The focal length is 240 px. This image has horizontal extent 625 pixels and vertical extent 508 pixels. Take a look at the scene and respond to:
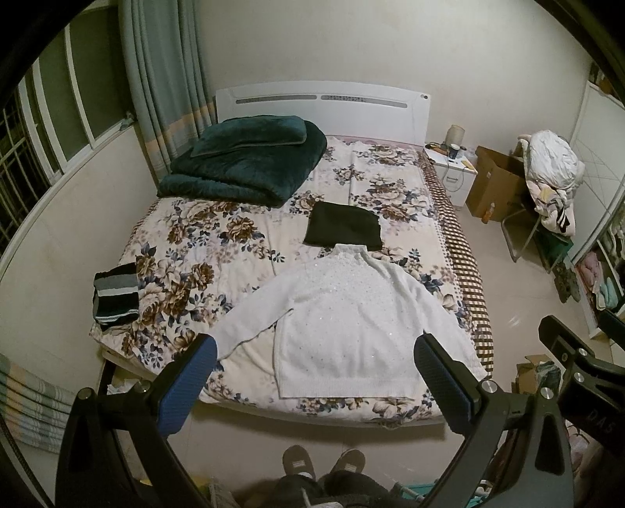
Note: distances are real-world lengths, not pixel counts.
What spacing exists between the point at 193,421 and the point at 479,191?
8.566 feet

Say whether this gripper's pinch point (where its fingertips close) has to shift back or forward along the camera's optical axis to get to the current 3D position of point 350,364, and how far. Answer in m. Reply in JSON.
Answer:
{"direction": "forward", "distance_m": 0.528}

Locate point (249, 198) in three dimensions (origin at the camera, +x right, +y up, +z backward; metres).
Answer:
(-0.312, 0.318, -1.098)

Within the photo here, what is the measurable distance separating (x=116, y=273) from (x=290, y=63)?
178.5 centimetres

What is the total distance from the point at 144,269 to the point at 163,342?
14.91 inches

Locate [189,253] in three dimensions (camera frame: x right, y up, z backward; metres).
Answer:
(-0.531, 0.044, -0.918)

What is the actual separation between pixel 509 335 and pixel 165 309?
1.90 metres

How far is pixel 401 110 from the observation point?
1.49 metres

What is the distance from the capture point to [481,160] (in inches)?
61.99

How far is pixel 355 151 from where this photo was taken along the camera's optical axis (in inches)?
58.98

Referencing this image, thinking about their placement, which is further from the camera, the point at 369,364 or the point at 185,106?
the point at 185,106

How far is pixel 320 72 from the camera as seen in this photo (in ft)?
4.49

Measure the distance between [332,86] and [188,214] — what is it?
1.40 meters

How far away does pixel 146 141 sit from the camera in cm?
109.3

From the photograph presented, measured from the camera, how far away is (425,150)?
162.7 centimetres

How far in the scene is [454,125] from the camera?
1.51 m

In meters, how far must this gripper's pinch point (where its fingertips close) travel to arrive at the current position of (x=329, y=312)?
0.65

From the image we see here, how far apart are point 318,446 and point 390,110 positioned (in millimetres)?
2195

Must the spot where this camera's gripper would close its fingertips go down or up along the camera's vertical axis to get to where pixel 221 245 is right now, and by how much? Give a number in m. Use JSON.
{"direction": "up", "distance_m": 0.113}

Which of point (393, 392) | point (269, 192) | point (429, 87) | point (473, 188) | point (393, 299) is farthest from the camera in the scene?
point (473, 188)

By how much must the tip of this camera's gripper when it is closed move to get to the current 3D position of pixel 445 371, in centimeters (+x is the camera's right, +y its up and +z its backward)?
(5.4, -0.9, 5.2)

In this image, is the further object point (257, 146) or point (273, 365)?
point (257, 146)

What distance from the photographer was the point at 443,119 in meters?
1.51

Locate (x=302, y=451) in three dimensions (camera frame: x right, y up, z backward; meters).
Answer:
(-0.052, -0.819, -0.804)

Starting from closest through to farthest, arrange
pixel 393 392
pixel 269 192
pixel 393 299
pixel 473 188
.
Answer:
pixel 393 392
pixel 393 299
pixel 269 192
pixel 473 188

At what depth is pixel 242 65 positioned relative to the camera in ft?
4.34
